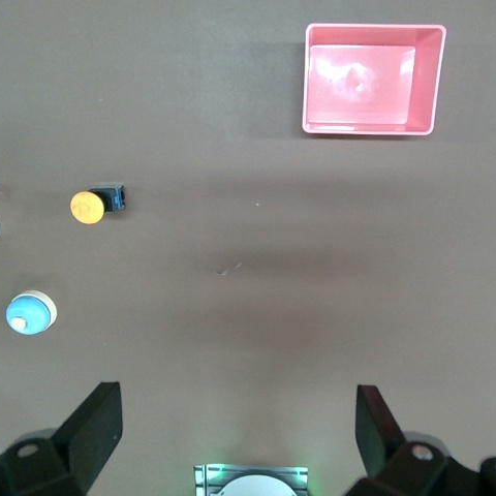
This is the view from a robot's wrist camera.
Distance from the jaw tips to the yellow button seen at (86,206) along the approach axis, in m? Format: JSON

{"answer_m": 0.310}

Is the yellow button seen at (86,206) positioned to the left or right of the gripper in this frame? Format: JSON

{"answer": "left"}

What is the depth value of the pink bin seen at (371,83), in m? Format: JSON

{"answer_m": 0.487}

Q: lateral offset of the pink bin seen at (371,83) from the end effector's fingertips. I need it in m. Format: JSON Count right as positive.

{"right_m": 0.139}

